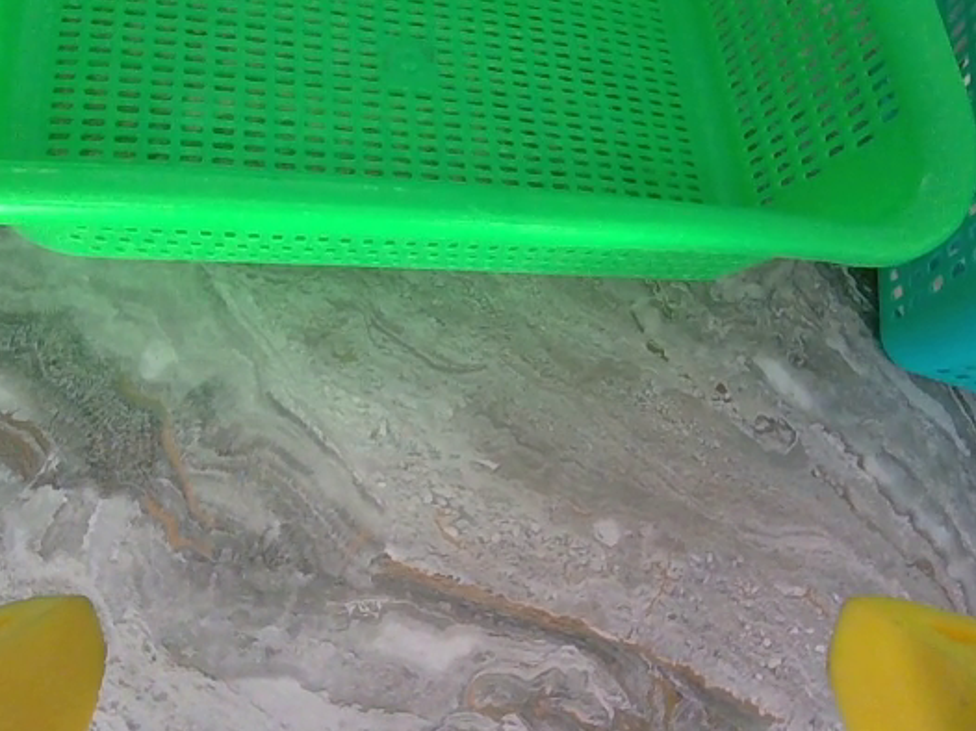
**If a hand at the photo's centre reaches for the teal basket at column 958, row 307, does it go right or left?**
right

**To centre the teal basket at column 958, row 307 in a zoomed-in view, which direction should the view window pan, right or left?**
right

